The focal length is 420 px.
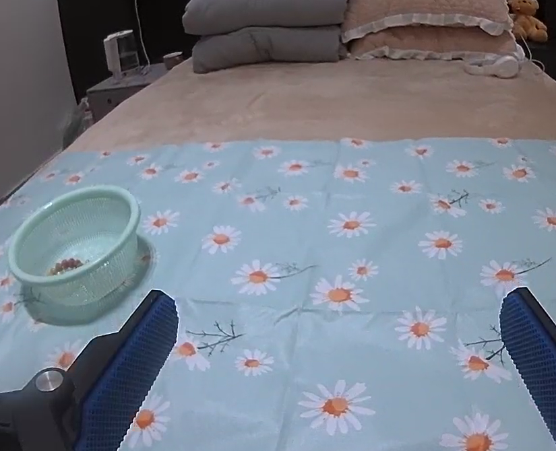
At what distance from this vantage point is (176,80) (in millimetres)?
1488

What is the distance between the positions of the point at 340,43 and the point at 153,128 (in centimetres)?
82.4

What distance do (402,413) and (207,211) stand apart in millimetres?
438

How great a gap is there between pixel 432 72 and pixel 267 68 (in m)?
0.620

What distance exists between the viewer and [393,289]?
47.3 centimetres

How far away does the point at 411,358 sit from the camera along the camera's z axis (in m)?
0.390

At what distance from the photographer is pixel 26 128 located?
76.82 inches

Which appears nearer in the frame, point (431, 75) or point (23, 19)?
point (431, 75)

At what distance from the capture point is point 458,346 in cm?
38.9

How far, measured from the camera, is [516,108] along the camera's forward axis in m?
0.913

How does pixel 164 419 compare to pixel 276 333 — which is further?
pixel 276 333

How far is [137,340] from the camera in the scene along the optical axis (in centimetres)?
9.6

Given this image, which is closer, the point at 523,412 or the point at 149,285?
the point at 523,412

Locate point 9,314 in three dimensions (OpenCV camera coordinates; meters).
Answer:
(-0.384, 0.136, 0.491)

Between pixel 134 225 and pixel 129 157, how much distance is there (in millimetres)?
456

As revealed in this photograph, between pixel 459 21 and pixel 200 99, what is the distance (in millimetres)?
981

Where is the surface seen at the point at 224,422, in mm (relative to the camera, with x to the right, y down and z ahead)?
(-54, 185, 357)

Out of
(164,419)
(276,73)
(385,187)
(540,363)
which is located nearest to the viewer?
(540,363)

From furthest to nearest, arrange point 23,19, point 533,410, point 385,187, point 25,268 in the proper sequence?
point 23,19 > point 385,187 > point 25,268 > point 533,410

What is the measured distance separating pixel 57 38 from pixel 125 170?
6.123 ft

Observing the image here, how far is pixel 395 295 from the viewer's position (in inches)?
18.26

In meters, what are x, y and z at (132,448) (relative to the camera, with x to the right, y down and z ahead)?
(-0.144, 0.215, 0.339)

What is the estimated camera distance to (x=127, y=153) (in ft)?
3.056
